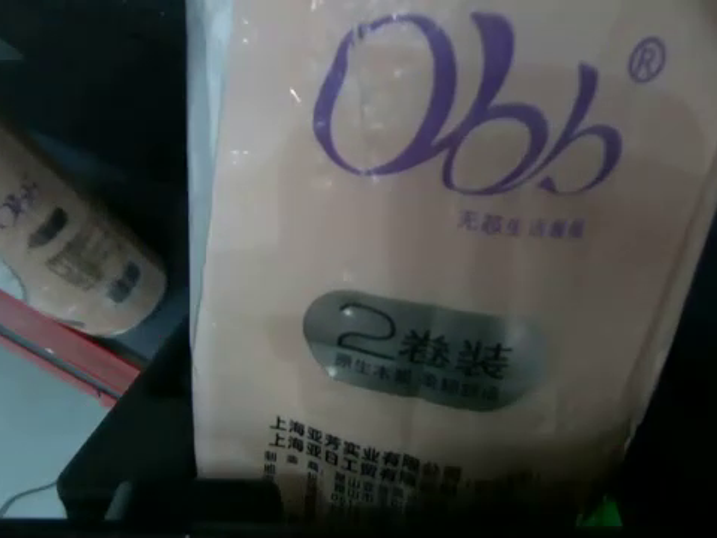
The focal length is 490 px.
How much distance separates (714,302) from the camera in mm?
358

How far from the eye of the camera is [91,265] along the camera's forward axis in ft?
1.006

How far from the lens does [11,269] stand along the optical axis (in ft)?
0.874

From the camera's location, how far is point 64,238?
0.915 feet

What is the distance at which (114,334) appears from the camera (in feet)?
1.195

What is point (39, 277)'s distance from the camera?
0.279 meters

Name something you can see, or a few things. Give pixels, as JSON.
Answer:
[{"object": "standing pack", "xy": [441, 254]}]

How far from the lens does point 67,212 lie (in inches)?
10.88
